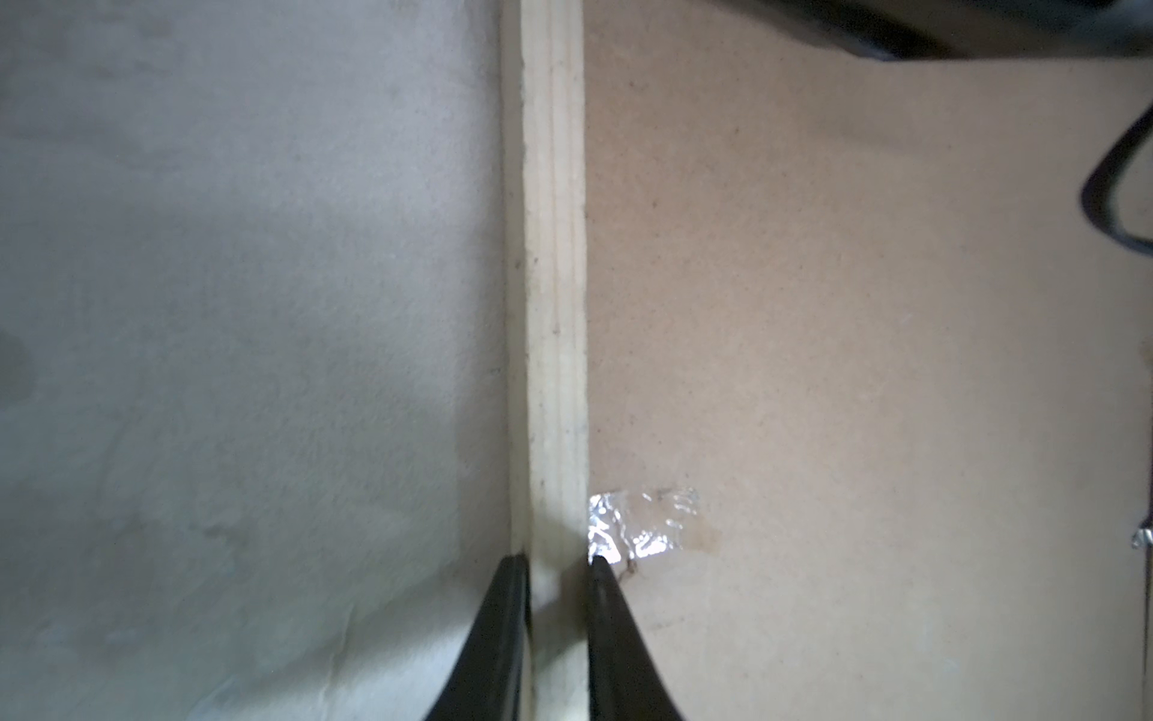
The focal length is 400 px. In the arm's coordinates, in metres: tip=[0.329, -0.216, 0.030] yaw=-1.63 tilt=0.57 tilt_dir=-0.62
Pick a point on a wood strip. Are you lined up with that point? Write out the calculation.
Wood strip: at (542, 31)
Going straight down, the gripper lands at: (552, 581)
Offset right in the picture ≈ -0.005 m
Offset up in the picture ≈ 0.115 m
Picture right, in the arm's axes = (cos(yaw), sin(yaw)) = (cos(-1.63), sin(-1.63)) = (-0.059, -0.998)
Picture up, in the arm's axes = (-sin(yaw), cos(yaw)) = (0.998, -0.059)
Move = offset right × picture right + offset up × picture up = -0.005 × (-0.059, -0.998) + 0.115 × (0.998, -0.059) = (0.115, -0.002) m
Goal = tip + move = (0.329, -0.216) + (0.115, -0.002) = (0.444, -0.218) m
Length of the move = √(0.115² + (-0.002)²) = 0.115 m
Lined up (within 0.02 m)? 0.115 ≥ 0.02, so no
